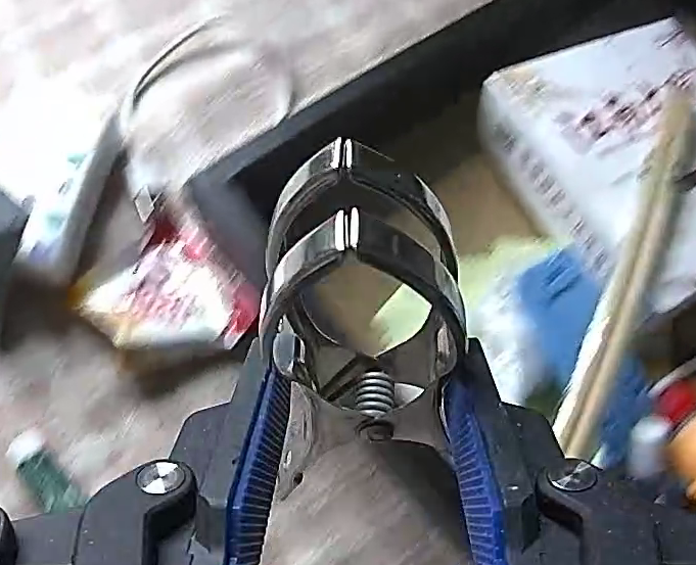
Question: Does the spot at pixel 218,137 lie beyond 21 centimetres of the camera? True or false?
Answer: true

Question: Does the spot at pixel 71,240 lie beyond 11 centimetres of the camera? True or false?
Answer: true

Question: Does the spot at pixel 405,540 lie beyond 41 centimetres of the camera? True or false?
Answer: false

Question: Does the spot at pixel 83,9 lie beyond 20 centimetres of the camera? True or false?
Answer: true

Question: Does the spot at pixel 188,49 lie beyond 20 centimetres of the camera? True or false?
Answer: true

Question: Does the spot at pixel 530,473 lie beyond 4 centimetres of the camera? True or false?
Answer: true

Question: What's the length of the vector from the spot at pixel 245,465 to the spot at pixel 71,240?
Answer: That's roughly 17.8 centimetres.

